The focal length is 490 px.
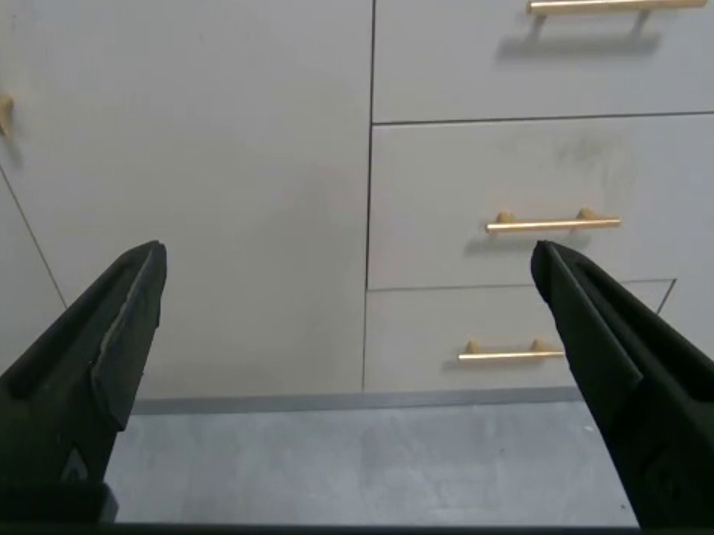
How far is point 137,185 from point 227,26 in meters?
0.19

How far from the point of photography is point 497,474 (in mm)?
741

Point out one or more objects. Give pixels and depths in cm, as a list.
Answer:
- drawer fronts (575, 192): 54.3 cm

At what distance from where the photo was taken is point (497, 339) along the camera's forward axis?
2.203 feet

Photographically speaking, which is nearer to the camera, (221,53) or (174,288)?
(221,53)

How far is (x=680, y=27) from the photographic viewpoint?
0.45 meters

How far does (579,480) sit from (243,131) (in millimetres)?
673

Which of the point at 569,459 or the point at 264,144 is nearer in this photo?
the point at 264,144

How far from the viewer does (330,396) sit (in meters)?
0.78

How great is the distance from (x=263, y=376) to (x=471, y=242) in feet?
1.13

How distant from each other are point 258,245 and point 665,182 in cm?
44.1

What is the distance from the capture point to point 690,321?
2.252 feet

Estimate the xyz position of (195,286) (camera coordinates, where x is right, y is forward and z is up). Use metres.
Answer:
(-0.195, 0.584, -0.024)

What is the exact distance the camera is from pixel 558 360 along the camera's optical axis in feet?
2.32

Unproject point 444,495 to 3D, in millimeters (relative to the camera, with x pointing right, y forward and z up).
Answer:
(125, 720, -328)

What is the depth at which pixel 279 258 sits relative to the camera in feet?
1.85

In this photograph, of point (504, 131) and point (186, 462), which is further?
point (186, 462)

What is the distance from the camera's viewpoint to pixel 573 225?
21.53 inches
